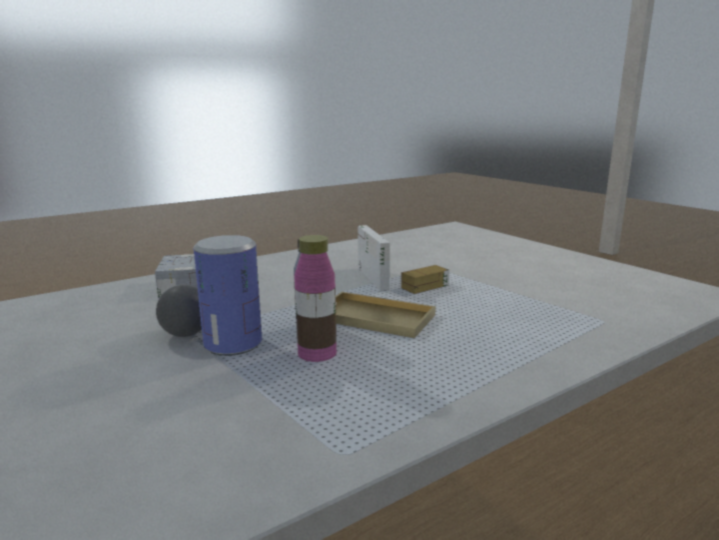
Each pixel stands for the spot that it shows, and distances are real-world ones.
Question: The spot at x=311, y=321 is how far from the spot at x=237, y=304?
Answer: 3.2 inches

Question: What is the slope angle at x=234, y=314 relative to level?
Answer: 90°

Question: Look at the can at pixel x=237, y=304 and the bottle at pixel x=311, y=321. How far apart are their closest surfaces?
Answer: 1.8 inches

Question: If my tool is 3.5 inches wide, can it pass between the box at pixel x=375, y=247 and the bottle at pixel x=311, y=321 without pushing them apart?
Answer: yes

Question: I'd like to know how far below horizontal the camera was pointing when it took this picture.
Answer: 18°

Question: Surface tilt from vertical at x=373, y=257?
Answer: 0°

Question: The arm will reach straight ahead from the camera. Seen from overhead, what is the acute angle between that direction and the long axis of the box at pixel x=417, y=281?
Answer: 57°

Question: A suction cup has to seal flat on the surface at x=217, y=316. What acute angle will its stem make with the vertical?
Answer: 90°

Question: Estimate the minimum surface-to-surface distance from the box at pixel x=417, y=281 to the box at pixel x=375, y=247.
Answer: 0.7 inches

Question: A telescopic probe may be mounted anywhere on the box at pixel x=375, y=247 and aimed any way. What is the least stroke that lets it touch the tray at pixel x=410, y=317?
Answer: 2.1 inches

